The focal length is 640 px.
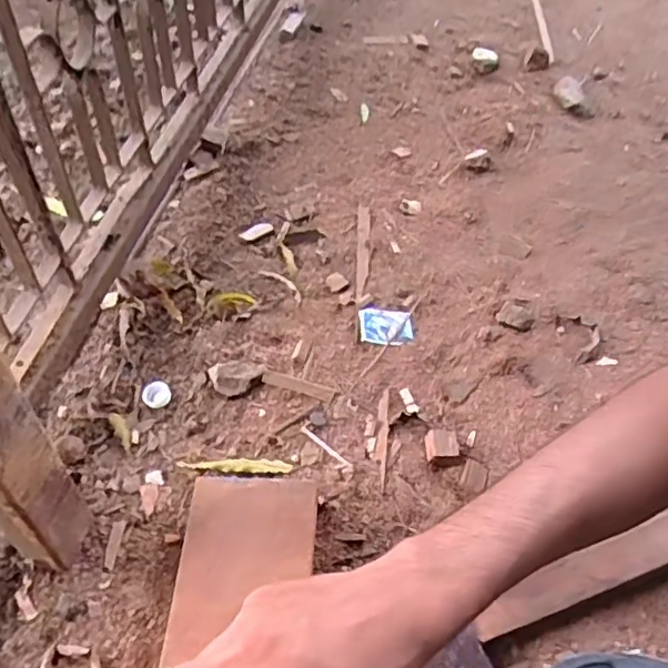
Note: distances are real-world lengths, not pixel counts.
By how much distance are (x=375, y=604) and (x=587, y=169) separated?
3.153 ft

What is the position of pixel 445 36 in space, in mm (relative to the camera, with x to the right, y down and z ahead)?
(221, -583, 1315)

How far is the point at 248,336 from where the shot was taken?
80.6 cm

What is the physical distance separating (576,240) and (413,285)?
28.5 centimetres

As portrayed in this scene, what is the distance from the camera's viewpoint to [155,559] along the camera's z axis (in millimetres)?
612

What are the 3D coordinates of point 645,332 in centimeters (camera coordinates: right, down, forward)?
(41.7, -0.2, 84.6)

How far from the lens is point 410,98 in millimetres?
1171

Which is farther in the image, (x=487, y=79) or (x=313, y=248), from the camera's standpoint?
(x=487, y=79)

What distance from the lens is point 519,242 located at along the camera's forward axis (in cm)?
94.7

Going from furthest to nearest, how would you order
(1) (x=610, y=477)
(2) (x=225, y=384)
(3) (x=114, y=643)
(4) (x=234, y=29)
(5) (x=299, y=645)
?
(4) (x=234, y=29) → (2) (x=225, y=384) → (3) (x=114, y=643) → (1) (x=610, y=477) → (5) (x=299, y=645)

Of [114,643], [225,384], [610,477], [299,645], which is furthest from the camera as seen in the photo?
[225,384]

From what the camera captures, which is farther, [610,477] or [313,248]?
[313,248]

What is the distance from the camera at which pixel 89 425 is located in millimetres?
720

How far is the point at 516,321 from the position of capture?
83.2cm

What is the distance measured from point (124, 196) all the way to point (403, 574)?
677 mm

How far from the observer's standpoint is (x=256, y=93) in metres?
1.180

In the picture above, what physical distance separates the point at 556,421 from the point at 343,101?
712mm

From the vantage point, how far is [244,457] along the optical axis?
688 mm

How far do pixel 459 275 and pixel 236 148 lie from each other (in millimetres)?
446

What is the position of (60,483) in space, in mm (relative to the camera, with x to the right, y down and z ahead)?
(-231, 127, 547)

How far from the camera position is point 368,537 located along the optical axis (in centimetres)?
63.3

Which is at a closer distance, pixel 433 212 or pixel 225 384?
pixel 225 384

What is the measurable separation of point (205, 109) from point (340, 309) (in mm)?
397
